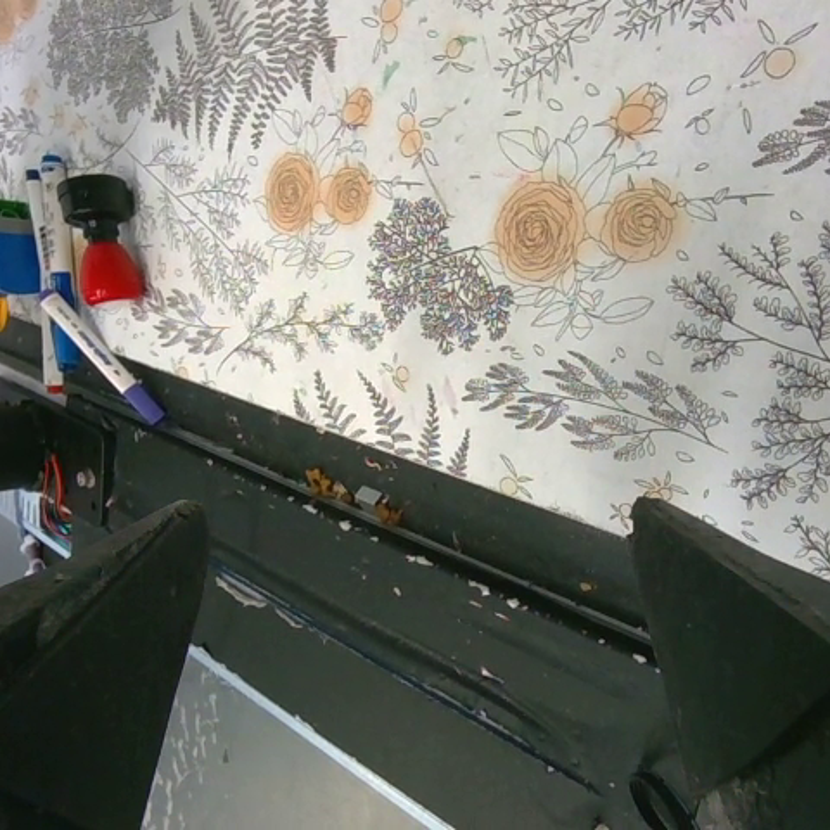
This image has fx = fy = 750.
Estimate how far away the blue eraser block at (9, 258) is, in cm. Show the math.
Physical size ~ 4.3 cm
Endpoints: (6, 231), (13, 293)
Size in the image = sqrt((13 - 6)**2 + (293 - 231)**2) = 62 px
Distance = focal length * physical size / size in the image = 750 * 4.3 / 62 = 52.0 cm
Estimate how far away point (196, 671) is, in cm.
46.7
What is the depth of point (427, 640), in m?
0.35
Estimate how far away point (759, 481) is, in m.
0.25
